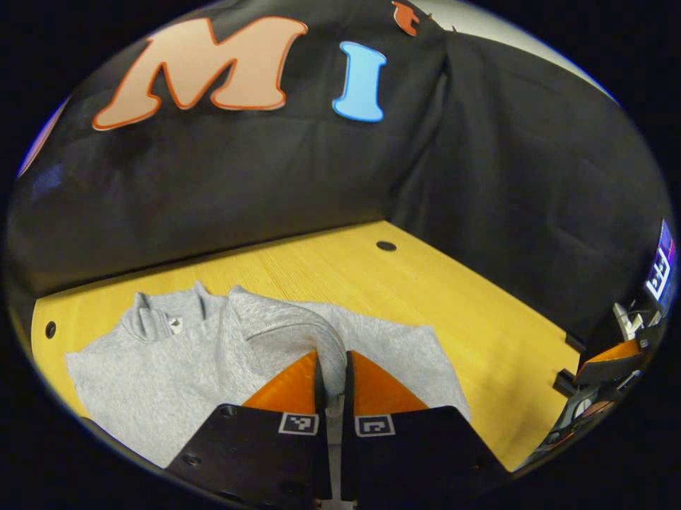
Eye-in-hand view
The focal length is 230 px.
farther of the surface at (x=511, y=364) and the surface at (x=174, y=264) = the surface at (x=174, y=264)
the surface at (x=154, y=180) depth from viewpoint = 0.243 meters
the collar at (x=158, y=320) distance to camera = 0.223 meters
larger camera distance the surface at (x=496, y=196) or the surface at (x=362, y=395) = the surface at (x=496, y=196)
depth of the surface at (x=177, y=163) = 0.254 meters
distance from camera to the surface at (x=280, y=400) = 0.076 meters
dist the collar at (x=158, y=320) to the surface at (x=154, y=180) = 0.236 meters
